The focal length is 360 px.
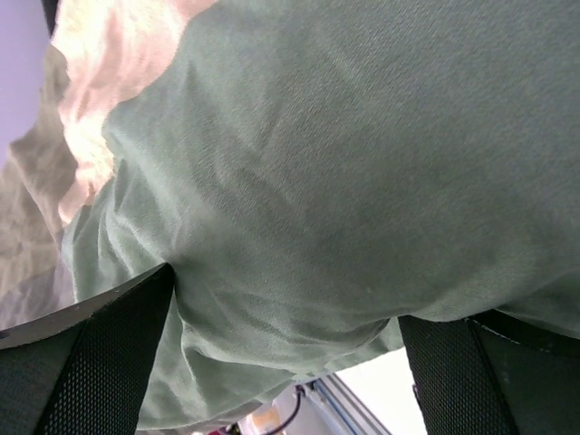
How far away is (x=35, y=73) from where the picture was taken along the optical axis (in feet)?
2.200

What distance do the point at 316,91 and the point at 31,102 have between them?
0.808 m

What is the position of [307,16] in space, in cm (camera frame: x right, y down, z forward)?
(0.4, -4.8, 8.3)

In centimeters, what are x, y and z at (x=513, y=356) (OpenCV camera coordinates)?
(4.5, 2.8, 7.1)

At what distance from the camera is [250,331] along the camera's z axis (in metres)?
0.120

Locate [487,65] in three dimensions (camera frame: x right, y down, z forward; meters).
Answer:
(0.038, -0.030, 0.068)

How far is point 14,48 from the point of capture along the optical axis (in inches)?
25.35

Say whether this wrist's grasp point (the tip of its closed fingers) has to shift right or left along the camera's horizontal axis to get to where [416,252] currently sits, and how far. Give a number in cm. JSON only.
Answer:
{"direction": "right", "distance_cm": 3.5}

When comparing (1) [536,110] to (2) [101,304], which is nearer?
(1) [536,110]

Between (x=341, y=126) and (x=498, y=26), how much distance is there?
36 millimetres

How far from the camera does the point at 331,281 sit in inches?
3.89

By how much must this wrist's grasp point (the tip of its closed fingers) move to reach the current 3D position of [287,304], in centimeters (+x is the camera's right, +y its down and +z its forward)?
(0.3, 0.5, -4.1)

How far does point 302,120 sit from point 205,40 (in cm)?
4.4

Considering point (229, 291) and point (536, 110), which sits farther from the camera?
point (229, 291)

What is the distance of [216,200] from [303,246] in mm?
31

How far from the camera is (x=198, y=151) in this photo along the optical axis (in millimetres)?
111

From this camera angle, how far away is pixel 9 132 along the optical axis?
2.232ft

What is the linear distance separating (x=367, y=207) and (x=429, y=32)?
0.040 m

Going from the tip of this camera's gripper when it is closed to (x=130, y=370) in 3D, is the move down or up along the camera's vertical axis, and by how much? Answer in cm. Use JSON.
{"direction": "down", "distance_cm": 2.6}

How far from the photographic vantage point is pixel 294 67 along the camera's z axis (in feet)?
0.287

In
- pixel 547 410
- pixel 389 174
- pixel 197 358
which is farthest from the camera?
pixel 197 358

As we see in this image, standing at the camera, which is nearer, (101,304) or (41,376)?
(41,376)

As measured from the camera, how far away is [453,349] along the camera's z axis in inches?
3.77

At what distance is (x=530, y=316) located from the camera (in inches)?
3.26

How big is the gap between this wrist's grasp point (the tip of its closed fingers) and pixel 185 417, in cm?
8.8

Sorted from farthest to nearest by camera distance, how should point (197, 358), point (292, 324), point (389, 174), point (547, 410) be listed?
1. point (197, 358)
2. point (292, 324)
3. point (389, 174)
4. point (547, 410)

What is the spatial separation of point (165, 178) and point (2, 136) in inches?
30.28
